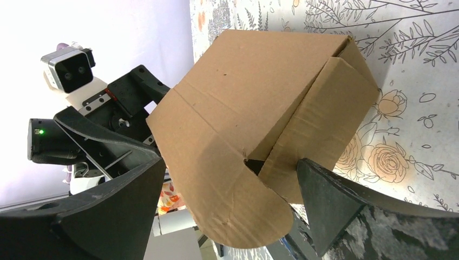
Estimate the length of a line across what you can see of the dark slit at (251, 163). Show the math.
Real size ≈ 1.1 cm
Endpoints: (245, 160), (261, 168)
Size in pixels = √((261 − 245)² + (168 − 160)²) = 18 px
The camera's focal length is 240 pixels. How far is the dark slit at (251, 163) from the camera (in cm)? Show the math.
Distance = focal length × real size ÷ size in pixels = 240 × 1.1 ÷ 18 = 14.7 cm
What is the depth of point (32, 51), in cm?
61.9
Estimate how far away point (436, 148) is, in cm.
12.7
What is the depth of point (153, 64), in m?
0.728
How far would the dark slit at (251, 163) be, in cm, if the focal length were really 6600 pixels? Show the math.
Distance = focal length × real size ÷ size in pixels = 6600 × 1.1 ÷ 18 = 403.3 cm
